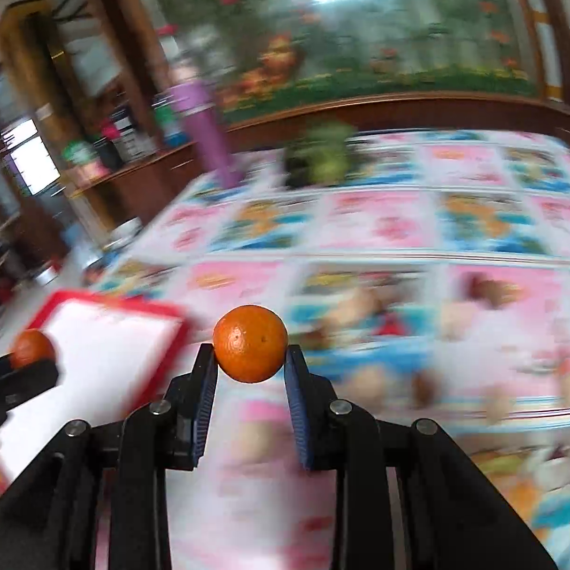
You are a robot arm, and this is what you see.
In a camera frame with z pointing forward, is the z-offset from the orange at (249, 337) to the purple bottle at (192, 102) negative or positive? positive
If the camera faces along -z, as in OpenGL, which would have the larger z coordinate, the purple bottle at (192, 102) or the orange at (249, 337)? the orange
